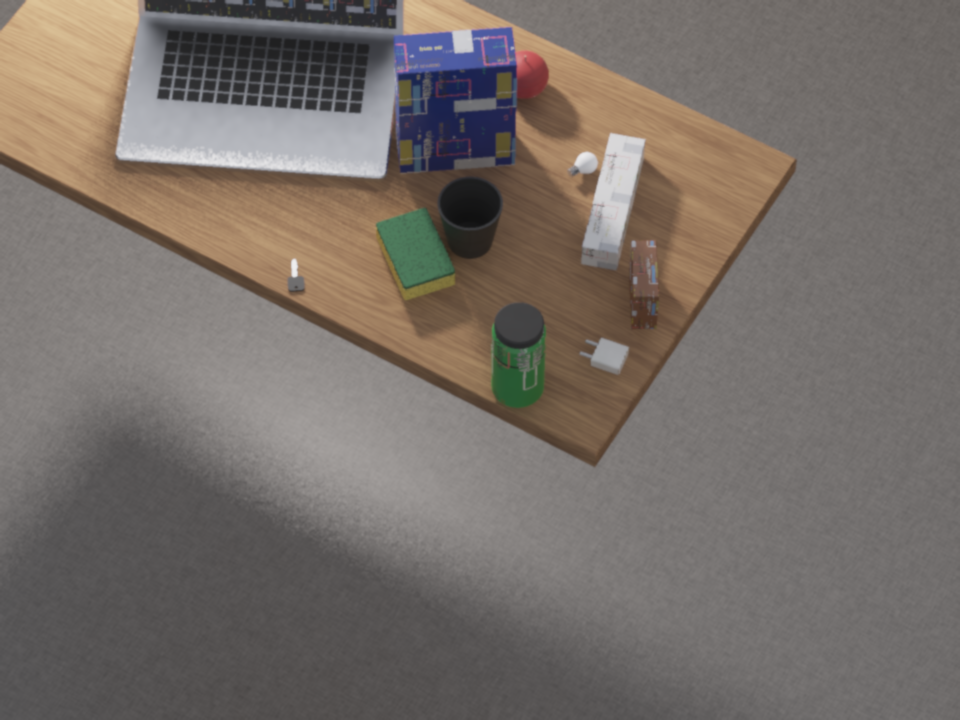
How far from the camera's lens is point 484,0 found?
5897mm

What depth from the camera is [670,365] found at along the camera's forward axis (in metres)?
5.516

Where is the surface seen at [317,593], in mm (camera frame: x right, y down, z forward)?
(-239, 344, 5299)

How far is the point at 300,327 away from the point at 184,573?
1.519 feet

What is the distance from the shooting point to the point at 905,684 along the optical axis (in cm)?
522.2

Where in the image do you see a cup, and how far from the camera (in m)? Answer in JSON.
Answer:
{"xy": [470, 215], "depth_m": 4.507}

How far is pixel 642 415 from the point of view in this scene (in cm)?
546.8

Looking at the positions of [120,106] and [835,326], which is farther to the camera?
[835,326]

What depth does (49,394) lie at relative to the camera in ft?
17.988

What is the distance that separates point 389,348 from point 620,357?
0.932 ft

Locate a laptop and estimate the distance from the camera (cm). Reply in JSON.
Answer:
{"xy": [263, 87], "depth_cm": 461.6}

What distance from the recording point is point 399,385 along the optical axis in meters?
5.494

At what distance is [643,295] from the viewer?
437.4 centimetres

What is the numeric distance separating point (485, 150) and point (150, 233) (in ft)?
1.425

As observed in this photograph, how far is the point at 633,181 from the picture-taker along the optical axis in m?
4.508

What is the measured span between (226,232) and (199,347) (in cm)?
103.5

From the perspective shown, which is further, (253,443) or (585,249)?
(253,443)

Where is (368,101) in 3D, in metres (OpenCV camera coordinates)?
(-0.143, -0.331, 4.607)

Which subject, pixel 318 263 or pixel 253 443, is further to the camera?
pixel 253 443
